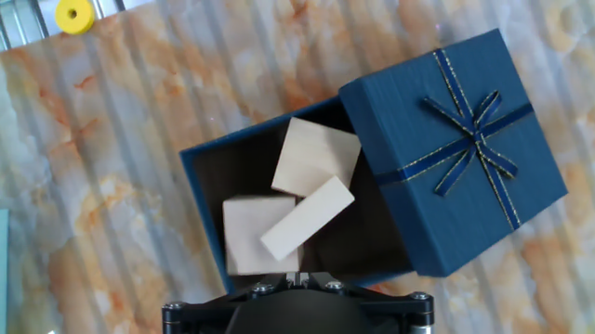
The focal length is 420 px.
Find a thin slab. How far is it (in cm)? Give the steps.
Pixel: (309, 218)
Edge pixels: (267, 250), (344, 187)
Apparent span = sqrt((344 - 267)**2 + (250 - 187)**2) = 99 px
True span ~ 7.6 cm
Distance from the camera = focal length * true span / apparent span = 420 * 7.6 / 99 = 32.2 cm
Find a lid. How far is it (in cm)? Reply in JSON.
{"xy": [465, 147], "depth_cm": 31.5}
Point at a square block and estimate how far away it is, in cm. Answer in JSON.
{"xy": [316, 155], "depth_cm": 33.4}
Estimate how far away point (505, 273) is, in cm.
38.8
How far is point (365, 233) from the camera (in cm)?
39.2
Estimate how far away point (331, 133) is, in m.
0.333
